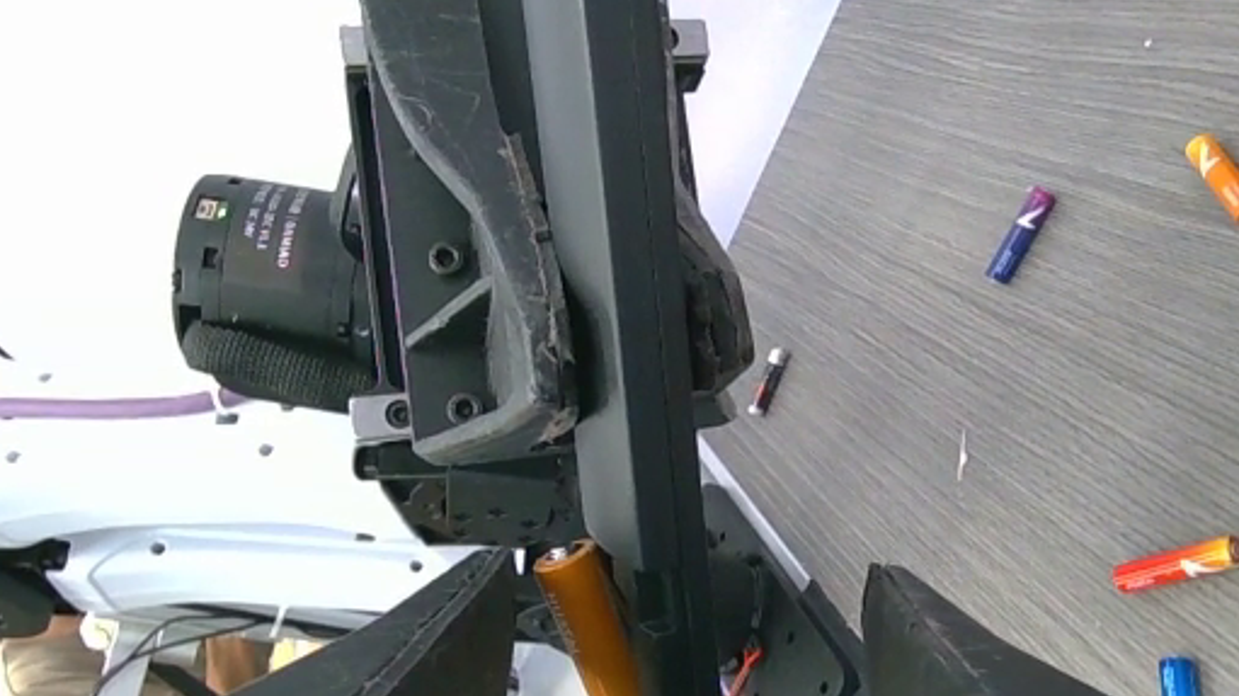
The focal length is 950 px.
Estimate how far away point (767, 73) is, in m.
0.68
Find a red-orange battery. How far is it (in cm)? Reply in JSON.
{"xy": [1220, 554], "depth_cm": 29.6}
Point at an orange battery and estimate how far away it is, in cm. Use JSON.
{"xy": [1220, 173], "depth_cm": 33.0}
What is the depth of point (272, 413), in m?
0.33
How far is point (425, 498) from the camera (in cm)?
32.4
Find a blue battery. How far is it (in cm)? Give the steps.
Position in the image: (1036, 207)
Opposite edges: (997, 279), (1045, 190)
Size in the image = √((1045 - 997)² + (279 - 190)²) = 101 px
True size ≈ 4.2 cm
Distance from the camera = focal length · true size / size in the image = 950 · 4.2 / 101 = 39.5 cm
